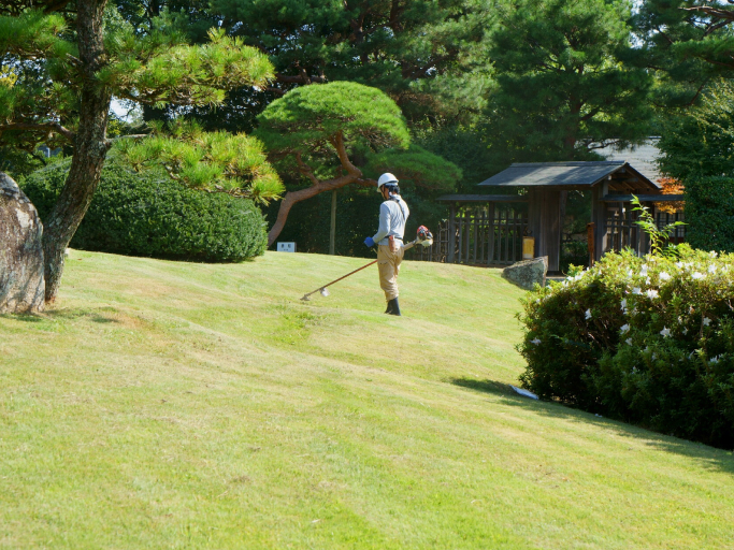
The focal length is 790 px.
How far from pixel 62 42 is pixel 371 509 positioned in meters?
5.02

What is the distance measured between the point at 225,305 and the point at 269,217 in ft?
49.6

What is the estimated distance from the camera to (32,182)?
13.8 m

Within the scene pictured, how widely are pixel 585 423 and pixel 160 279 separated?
258 inches

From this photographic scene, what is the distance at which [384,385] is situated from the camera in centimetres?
645

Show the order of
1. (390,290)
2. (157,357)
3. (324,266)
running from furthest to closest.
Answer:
(324,266) > (390,290) > (157,357)

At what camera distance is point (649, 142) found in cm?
2961

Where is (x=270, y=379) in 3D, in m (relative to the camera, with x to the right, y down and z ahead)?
(-0.75, 0.81, 6.13)

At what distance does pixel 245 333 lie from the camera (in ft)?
27.9

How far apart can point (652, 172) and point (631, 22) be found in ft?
24.3

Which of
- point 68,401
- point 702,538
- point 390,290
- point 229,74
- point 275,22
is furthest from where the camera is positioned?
point 275,22

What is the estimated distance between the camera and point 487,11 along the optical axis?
23565 mm

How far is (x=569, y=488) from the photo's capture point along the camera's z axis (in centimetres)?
425

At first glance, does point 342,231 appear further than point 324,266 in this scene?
Yes

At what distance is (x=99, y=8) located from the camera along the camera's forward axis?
24.1ft

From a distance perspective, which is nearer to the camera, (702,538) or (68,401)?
(702,538)

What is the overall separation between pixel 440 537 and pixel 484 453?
1.22 metres

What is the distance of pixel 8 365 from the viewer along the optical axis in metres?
5.33

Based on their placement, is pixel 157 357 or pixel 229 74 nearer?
pixel 157 357

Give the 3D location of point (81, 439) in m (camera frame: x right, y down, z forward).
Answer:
(-1.52, 0.88, 4.23)

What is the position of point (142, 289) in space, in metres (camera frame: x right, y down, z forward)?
(-2.75, 0.18, 9.75)

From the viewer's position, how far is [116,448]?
4.15 metres

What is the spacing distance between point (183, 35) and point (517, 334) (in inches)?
270
